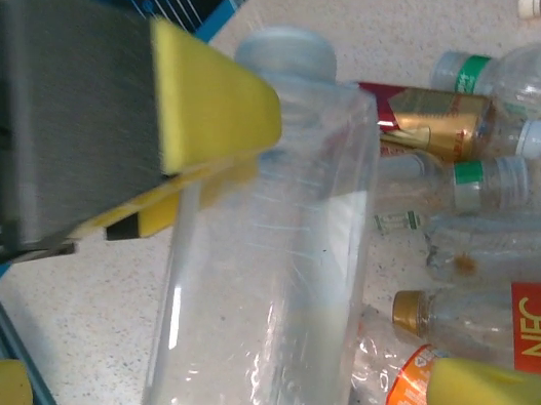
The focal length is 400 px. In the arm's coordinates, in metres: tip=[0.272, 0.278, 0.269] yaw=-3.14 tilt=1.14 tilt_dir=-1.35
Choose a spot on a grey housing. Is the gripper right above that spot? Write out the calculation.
Grey housing: at (65, 114)
Going straight down, the gripper lands: below the picture
Error right in the picture ≈ -0.015 m
Error up in the picture ≈ 0.047 m
Picture right, in the arm's axes = (cos(yaw), sin(yaw)) = (cos(-3.14), sin(-3.14)) = (-1.000, -0.002)
Picture up, in the arm's axes = (-sin(yaw), cos(yaw)) = (0.002, -1.000)
Move = error right × picture right + error up × picture up = -0.015 × (-1.000, -0.002) + 0.047 × (0.002, -1.000) = (0.015, -0.047) m
Target = tip + move = (0.272, 0.278) + (0.015, -0.047) = (0.287, 0.231) m
Distance to move = √(0.015² + (-0.047)²) = 0.049 m
Lined up (within 0.02 m)? 0.049 ≥ 0.02, so no
